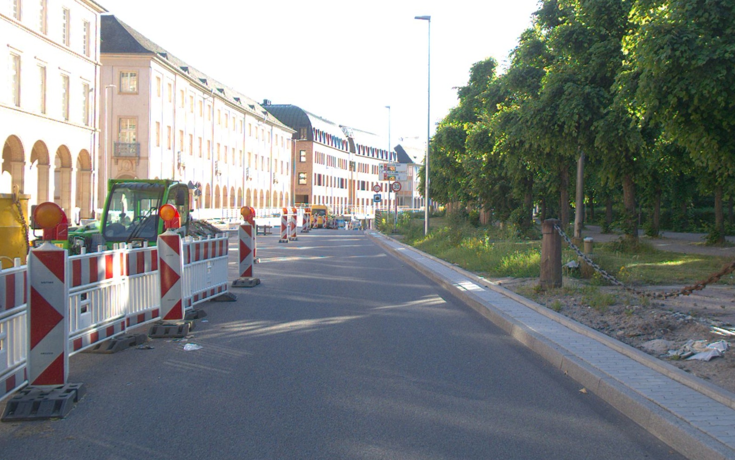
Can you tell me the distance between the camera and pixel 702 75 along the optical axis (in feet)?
51.0

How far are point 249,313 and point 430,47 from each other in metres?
20.8

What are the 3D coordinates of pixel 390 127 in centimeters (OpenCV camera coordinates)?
(169, -735, 5609)

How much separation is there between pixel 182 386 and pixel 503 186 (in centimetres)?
3932

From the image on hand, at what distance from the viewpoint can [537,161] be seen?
31.6m

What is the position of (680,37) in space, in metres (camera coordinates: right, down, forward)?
(6.56, -3.83, 15.44)

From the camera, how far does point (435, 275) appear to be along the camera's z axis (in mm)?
16389

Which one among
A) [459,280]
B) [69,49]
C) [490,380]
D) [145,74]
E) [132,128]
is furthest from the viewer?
[132,128]

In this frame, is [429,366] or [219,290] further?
[219,290]

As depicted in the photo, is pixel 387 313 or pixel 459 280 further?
pixel 459 280

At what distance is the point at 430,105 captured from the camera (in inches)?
1174

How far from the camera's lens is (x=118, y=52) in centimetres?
6130

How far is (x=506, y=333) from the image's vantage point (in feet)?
30.7

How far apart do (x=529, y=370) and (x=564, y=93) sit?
17.2 metres

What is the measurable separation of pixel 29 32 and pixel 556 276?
1416 inches

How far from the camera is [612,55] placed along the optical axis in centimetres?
2193

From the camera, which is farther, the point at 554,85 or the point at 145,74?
the point at 145,74

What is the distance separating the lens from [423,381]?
22.3 ft

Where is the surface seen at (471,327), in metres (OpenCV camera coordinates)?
(1.36, 1.21, 9.82)

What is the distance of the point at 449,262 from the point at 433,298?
5362 mm

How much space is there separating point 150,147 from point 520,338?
57.0 m

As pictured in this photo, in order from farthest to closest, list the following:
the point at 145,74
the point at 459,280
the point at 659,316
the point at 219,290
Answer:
the point at 145,74 → the point at 459,280 → the point at 219,290 → the point at 659,316

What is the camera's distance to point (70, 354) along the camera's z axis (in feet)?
19.3
